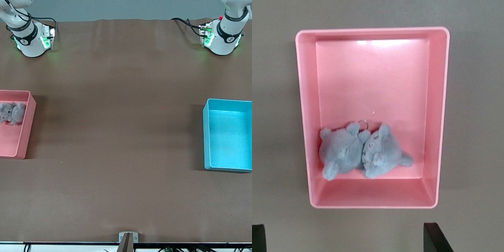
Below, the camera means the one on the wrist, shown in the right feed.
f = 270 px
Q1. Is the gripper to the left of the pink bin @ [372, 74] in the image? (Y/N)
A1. Y

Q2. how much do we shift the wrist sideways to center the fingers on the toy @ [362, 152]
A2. 0.015 metres right

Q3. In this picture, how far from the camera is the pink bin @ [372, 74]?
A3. 0.529 metres

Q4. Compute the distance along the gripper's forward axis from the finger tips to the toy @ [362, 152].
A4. 0.369 metres

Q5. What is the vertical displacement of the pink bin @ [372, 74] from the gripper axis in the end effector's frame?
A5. 0.127 metres up

